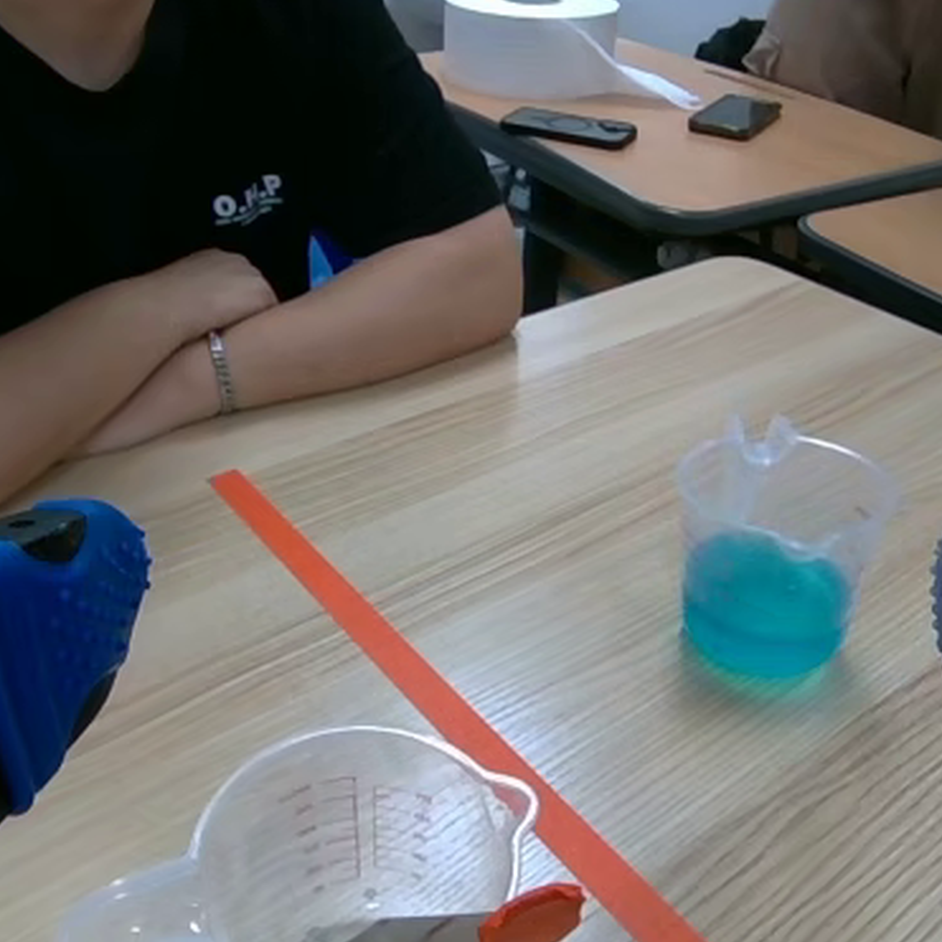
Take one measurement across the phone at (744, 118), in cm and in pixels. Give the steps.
Actual size ~ 8.7 cm
Edge pixels: (702, 111), (772, 123)
Size in the image = sqrt((772 - 702)**2 + (123 - 111)**2) = 71 px
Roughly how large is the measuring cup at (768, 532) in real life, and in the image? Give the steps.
Actual size ~ 11.7 cm
Edge pixels: (717, 663), (807, 436)
Size in the image = sqrt((807 - 717)**2 + (663 - 436)**2) = 244 px
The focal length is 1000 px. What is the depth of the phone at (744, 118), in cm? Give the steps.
Distance from the camera = focal length * actual size / size in the image = 1000 * 8.7 / 71 = 122.5 cm
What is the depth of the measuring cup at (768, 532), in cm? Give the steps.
Distance from the camera = focal length * actual size / size in the image = 1000 * 11.7 / 244 = 48.0 cm
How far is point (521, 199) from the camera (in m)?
1.471
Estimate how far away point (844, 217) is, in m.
0.975
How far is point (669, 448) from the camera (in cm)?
62.9
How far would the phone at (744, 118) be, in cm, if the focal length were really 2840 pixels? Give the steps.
Distance from the camera = focal length * actual size / size in the image = 2840 * 8.7 / 71 = 348.0 cm
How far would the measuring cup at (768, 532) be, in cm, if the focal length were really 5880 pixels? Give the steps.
Distance from the camera = focal length * actual size / size in the image = 5880 * 11.7 / 244 = 282.0 cm
